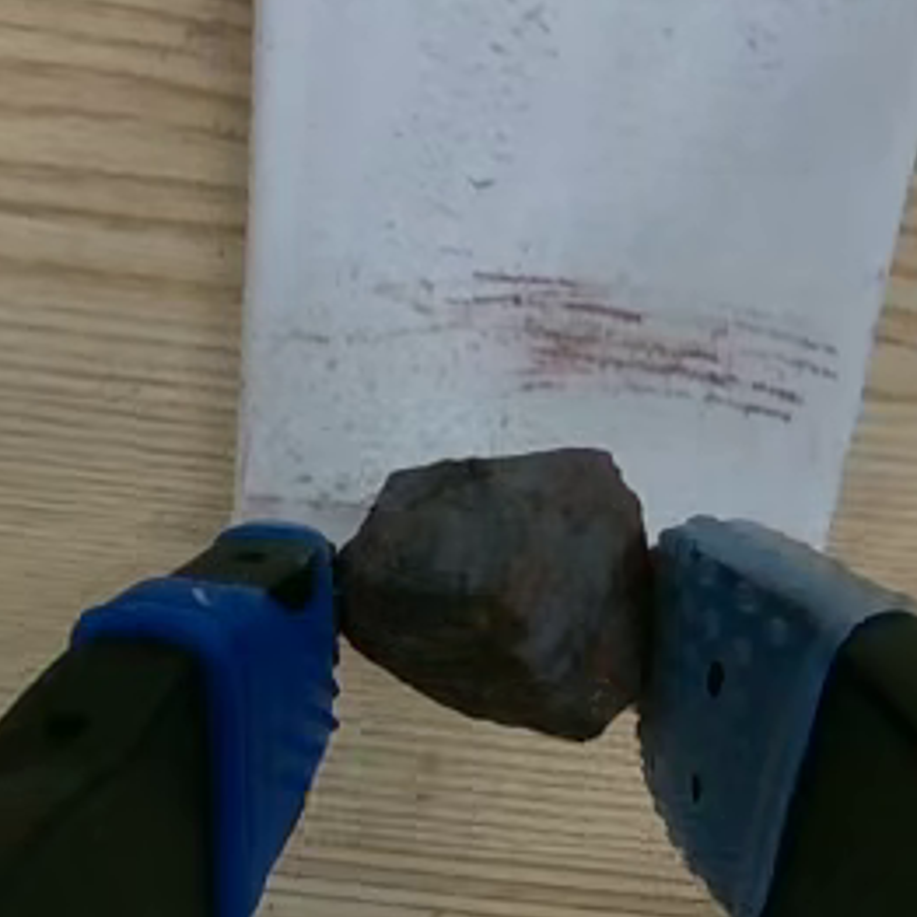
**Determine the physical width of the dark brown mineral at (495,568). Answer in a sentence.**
Side to side, the width of the dark brown mineral at (495,568) is about 0.032 metres.

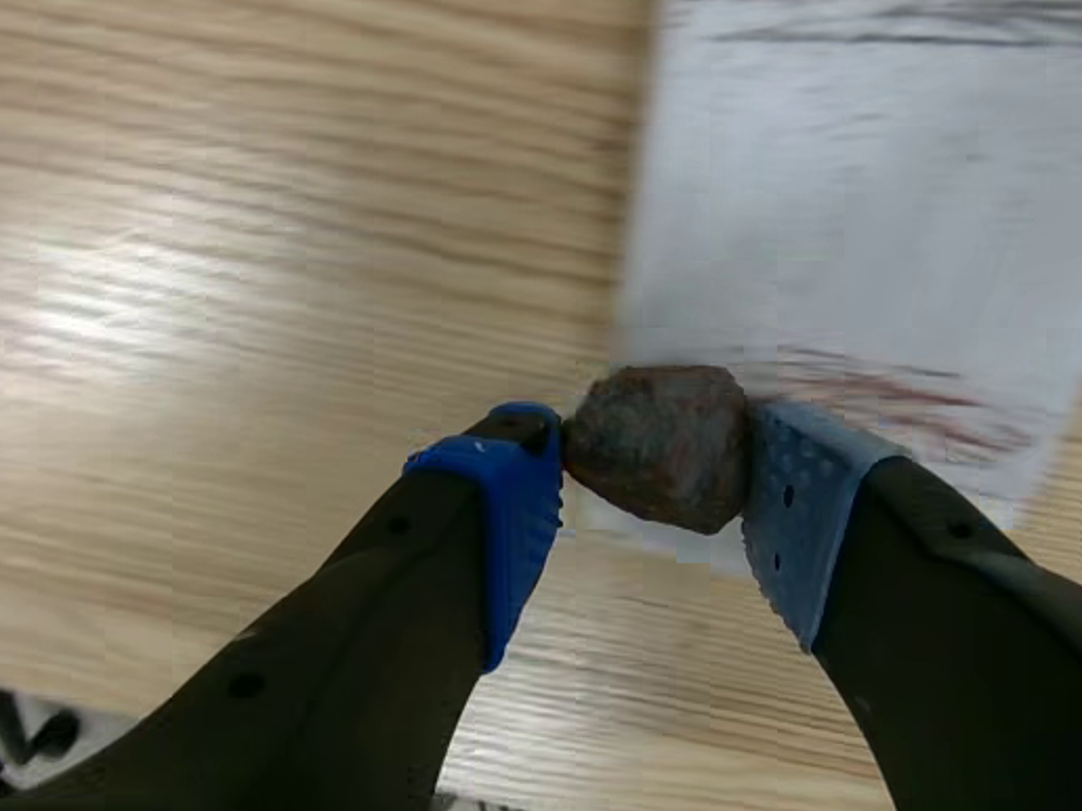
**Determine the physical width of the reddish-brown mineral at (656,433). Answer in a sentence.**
Side to side, the width of the reddish-brown mineral at (656,433) is about 0.031 metres.

